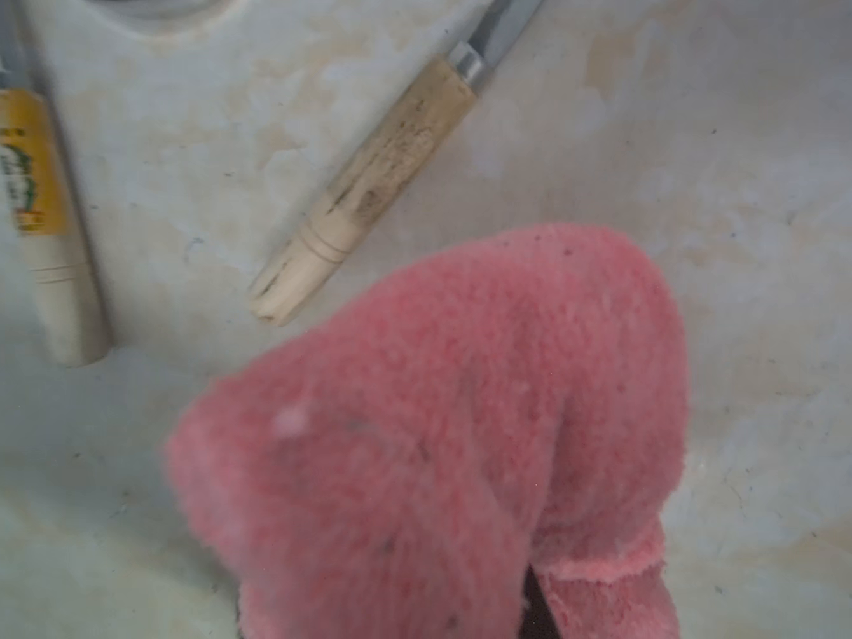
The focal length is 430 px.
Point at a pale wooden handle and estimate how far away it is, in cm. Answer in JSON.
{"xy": [432, 105], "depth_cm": 15.5}
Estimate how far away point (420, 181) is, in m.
0.182
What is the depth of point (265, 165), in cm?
19.8
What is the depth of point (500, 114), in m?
0.167
